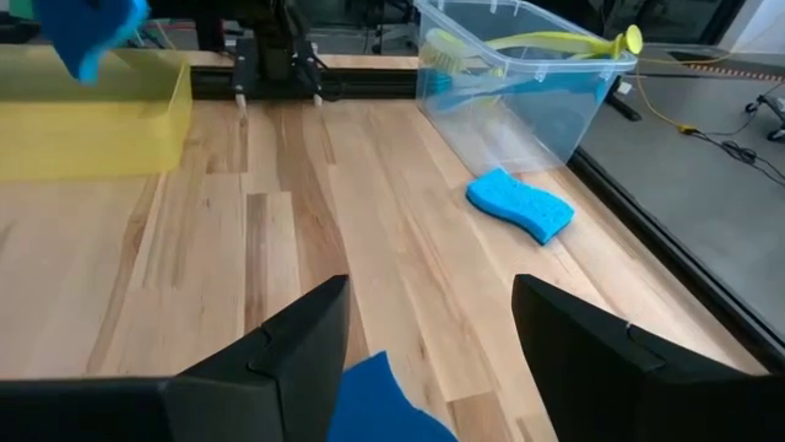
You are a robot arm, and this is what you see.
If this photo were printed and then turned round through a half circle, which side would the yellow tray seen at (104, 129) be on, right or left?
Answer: Right.
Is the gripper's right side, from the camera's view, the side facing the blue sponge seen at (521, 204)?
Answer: Yes.
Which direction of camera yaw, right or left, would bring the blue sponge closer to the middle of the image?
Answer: Right.
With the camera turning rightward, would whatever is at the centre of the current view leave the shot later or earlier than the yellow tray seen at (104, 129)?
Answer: Later.
